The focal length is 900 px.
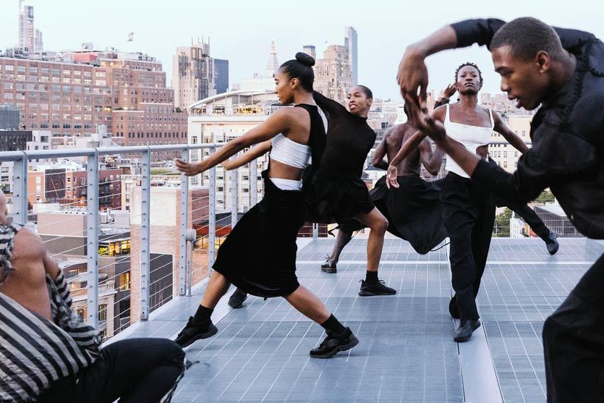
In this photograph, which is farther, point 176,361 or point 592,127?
point 176,361

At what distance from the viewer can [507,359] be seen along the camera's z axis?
5.38 metres

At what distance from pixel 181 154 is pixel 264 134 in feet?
5.77

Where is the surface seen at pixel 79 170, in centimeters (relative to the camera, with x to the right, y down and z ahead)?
(-134, -19, 565)

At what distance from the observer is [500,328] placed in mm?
6292

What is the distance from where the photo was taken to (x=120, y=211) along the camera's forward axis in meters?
5.98

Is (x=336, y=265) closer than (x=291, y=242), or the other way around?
(x=291, y=242)

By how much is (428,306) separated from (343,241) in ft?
7.81

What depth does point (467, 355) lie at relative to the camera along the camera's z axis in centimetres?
550

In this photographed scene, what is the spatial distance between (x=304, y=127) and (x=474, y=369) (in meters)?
1.74

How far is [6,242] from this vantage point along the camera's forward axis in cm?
315

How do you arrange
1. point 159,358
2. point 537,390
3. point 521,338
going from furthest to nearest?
point 521,338 > point 537,390 > point 159,358

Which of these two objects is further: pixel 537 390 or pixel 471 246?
pixel 471 246

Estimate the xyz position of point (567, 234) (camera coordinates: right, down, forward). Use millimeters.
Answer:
(4321, 544, 14297)

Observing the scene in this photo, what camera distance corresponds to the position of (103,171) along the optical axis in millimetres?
6018

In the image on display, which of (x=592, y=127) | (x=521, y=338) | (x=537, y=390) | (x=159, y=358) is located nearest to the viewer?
(x=592, y=127)

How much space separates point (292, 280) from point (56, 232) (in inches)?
53.3

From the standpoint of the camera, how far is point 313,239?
38.9 feet

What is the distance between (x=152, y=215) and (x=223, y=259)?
1821 millimetres

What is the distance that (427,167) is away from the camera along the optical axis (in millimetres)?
7909

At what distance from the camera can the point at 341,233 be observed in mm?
9588

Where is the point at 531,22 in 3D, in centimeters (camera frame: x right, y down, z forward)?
(69, -54, 262)

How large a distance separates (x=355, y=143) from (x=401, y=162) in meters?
0.73
